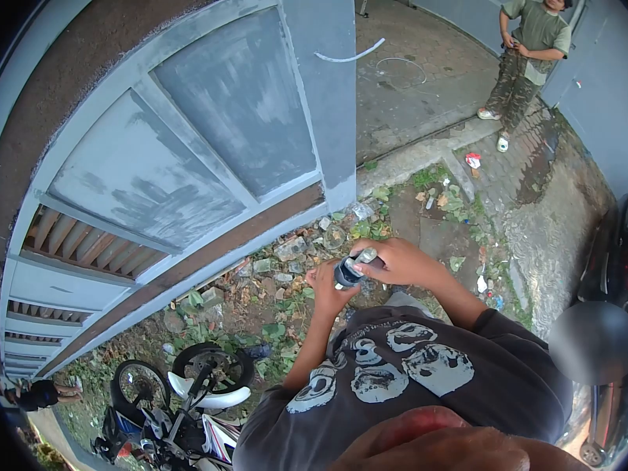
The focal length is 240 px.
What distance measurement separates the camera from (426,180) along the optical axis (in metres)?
1.594

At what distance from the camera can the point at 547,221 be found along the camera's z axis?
137.1 centimetres

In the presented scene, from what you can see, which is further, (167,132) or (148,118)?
(167,132)

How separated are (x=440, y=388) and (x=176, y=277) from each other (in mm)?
1504

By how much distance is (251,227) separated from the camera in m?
1.283

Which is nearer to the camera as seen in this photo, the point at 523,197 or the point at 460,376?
the point at 460,376

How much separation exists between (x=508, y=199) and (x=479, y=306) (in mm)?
1742

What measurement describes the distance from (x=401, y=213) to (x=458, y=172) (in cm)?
58.9

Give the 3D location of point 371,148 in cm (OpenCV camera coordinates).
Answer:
(41.8, -65.1, 167.5)

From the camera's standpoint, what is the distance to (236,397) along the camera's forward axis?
1.047 metres

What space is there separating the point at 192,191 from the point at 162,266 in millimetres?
596

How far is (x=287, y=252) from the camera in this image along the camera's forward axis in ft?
4.896

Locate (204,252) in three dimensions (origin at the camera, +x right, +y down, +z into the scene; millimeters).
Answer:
(-630, 99, 1290)

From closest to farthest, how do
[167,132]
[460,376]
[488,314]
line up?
[460,376], [488,314], [167,132]

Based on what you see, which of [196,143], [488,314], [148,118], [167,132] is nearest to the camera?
[488,314]

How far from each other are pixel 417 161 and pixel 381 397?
1690mm

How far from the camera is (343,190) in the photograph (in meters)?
1.313

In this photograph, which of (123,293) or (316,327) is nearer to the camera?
(316,327)

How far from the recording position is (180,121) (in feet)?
1.687

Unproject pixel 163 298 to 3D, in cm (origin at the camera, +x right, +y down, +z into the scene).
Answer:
(-111.2, 46.0, 147.4)

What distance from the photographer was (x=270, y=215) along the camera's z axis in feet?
4.167

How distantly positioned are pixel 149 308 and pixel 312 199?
4.823 ft

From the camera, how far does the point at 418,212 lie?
158.1cm
